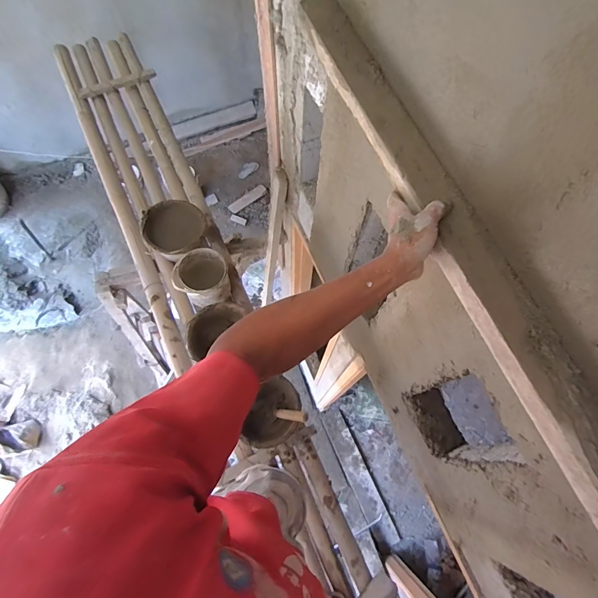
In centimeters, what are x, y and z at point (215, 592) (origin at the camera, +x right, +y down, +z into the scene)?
(-4.5, 15.9, 19.7)

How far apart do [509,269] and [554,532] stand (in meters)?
0.450

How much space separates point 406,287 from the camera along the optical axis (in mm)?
758

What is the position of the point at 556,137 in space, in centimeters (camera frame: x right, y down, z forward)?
(23.9, -15.0, 33.7)

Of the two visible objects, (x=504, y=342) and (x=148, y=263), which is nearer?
(x=504, y=342)

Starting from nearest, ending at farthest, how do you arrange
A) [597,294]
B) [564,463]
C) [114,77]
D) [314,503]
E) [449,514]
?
1. [597,294]
2. [564,463]
3. [449,514]
4. [314,503]
5. [114,77]

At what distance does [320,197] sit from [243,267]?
0.783 m

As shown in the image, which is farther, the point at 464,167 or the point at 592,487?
the point at 464,167

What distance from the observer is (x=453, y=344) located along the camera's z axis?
644 mm

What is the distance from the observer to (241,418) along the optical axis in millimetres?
334

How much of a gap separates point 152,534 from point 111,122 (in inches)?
95.08

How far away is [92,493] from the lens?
0.186 m

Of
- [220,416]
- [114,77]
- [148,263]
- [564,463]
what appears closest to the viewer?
[220,416]

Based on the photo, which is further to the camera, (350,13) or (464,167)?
(350,13)

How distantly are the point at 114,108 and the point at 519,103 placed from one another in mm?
2333

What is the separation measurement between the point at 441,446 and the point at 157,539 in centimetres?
93.5

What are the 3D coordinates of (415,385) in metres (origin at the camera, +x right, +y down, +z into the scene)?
(0.287, 0.213, 0.893)

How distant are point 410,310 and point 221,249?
1108 millimetres

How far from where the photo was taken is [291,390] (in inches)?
51.52

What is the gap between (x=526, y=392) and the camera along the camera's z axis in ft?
1.364

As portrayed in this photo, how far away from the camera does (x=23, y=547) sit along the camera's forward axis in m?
0.162

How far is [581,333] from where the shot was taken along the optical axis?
0.385 m

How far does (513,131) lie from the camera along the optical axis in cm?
37.6
